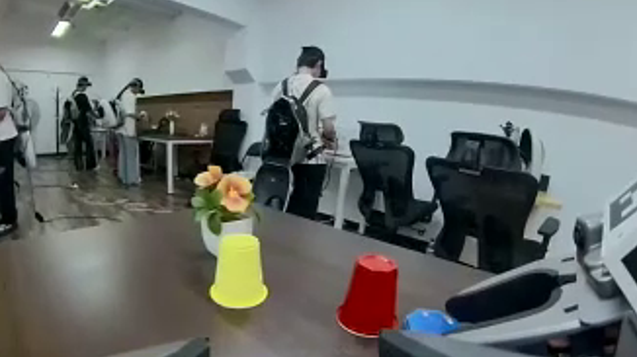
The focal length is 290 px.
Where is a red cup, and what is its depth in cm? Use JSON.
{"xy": [370, 311], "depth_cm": 30.9}
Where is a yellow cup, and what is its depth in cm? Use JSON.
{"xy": [239, 287], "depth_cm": 35.1}
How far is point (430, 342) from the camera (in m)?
0.075
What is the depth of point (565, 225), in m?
1.718
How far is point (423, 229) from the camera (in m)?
2.161
